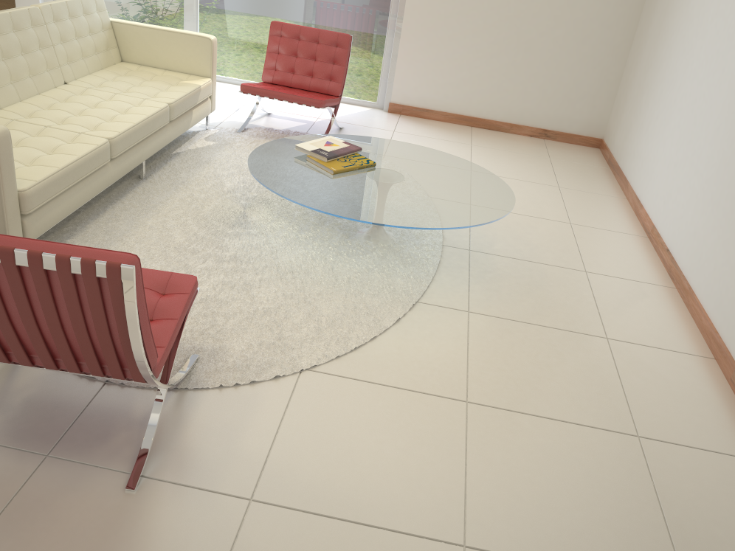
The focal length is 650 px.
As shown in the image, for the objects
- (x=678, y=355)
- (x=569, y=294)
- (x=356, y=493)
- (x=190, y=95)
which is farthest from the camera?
(x=190, y=95)

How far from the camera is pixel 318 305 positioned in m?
3.19

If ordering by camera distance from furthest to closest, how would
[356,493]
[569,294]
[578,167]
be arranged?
[578,167] > [569,294] > [356,493]

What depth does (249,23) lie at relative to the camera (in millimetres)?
6152

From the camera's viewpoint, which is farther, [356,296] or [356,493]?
[356,296]

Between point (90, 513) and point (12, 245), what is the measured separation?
86 centimetres

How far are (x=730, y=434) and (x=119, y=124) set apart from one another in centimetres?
349

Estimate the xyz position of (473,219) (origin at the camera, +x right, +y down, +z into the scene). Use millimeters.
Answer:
(543, -288, 3339)

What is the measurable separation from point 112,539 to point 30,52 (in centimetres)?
320

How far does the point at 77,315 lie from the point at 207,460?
0.70 metres

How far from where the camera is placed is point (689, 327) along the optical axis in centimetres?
348

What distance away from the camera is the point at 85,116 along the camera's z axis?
3.80m

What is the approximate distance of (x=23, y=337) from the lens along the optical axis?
2.05 m

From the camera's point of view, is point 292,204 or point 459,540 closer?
point 459,540

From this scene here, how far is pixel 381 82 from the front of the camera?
6.23 m

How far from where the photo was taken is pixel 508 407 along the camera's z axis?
8.96 ft

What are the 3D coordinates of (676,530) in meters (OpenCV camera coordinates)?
(1.06, 0.87, 2.29)

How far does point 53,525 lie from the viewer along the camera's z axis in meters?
2.00

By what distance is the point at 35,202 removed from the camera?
9.75ft

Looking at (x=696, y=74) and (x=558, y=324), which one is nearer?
(x=558, y=324)

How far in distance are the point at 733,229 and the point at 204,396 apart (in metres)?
2.69

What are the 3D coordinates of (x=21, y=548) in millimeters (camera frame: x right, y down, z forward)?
(-987, 777, 1921)

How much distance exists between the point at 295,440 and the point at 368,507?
0.38m
